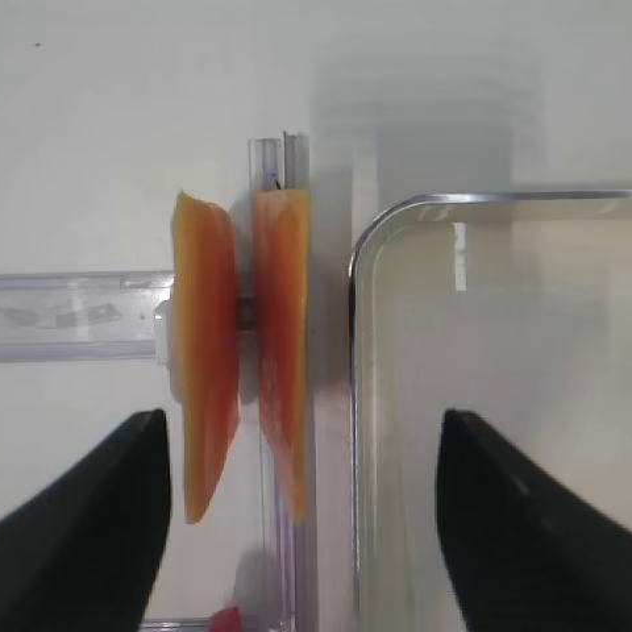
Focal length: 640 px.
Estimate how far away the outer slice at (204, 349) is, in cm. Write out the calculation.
Actual span ≈ 8.0 cm
Endpoints: (200, 200), (210, 501)
Span in the image = √((210 − 200)² + (501 − 200)²) = 301 px
Depth = focal length × actual span ÷ span in the image = 640 × 8.0 ÷ 301 = 17.0 cm
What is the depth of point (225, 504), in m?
0.268
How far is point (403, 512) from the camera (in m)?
0.267
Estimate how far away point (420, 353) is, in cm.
25.7
